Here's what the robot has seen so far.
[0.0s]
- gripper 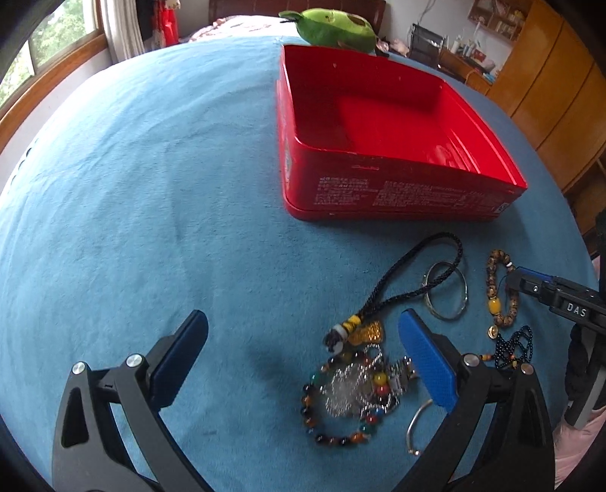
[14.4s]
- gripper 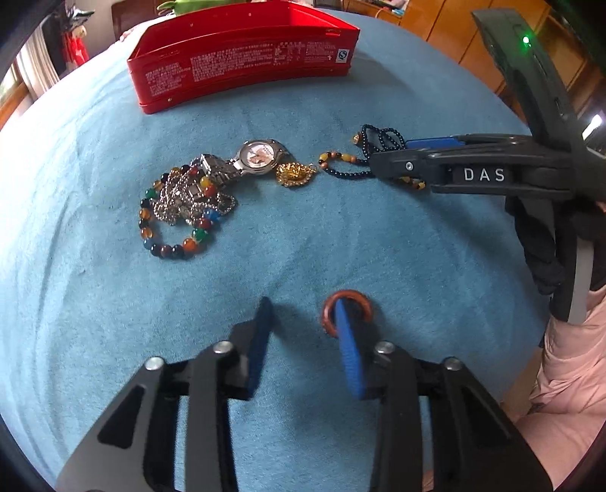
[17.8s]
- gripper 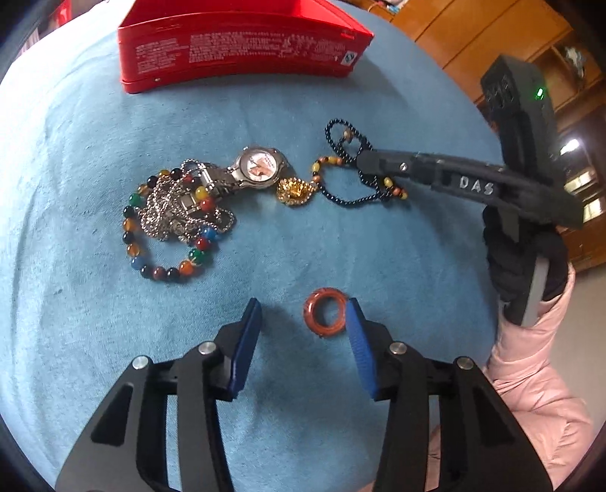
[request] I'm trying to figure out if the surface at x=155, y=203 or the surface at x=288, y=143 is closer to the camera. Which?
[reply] The surface at x=155, y=203
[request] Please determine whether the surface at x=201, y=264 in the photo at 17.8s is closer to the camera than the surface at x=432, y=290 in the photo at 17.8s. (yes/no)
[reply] Yes
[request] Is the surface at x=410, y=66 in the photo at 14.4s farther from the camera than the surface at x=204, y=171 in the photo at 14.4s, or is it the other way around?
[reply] The surface at x=410, y=66 in the photo at 14.4s
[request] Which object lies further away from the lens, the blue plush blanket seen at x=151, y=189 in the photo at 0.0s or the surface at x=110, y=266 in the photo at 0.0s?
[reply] The blue plush blanket seen at x=151, y=189 in the photo at 0.0s
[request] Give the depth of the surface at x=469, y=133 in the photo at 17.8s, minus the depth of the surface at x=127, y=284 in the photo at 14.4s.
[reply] 23.4 cm
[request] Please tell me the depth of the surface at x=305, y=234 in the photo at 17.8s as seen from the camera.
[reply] Around 14.6 cm
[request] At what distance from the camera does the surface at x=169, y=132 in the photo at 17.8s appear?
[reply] Around 12.7 cm
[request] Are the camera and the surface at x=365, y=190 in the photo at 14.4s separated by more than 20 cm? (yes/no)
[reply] No
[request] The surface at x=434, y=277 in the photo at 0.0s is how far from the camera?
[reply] Around 15.8 cm
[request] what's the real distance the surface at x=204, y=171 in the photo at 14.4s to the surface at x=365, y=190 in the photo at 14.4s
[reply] Around 11.4 cm
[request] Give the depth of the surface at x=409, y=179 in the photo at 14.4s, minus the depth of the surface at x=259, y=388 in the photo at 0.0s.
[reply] 5.6 cm
